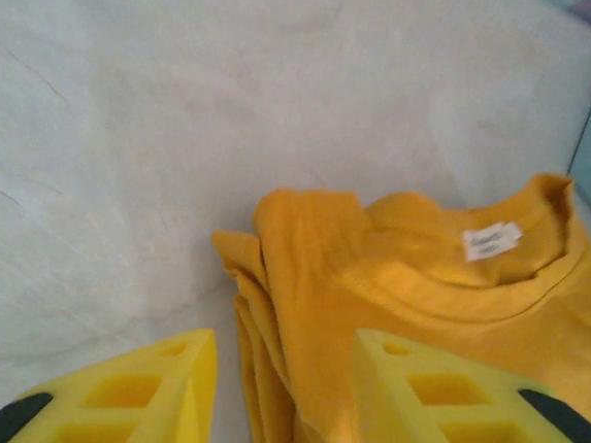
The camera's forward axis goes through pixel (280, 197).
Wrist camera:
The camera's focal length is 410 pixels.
Output the position of the small white neck label relative to the camera: x, y, z in mm, axes x right, y down, z forward.
Answer:
(125, 24, 232)
